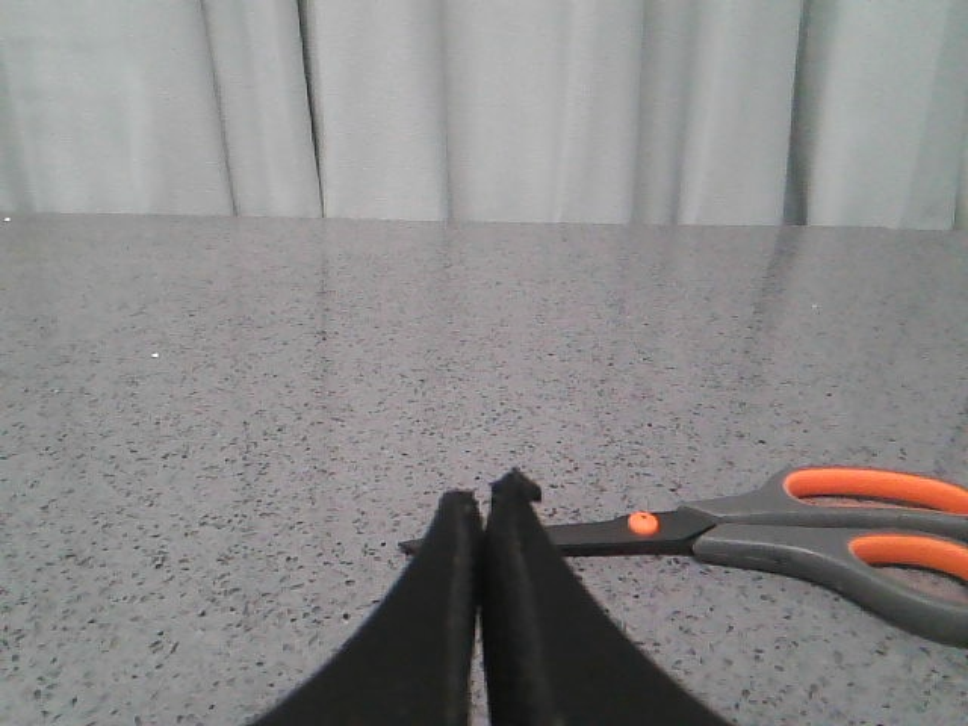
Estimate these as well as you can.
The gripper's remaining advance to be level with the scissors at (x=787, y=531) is 11 centimetres.
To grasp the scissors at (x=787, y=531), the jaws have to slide right.
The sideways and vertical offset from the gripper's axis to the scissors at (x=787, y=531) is 10 centimetres right and 8 centimetres down.
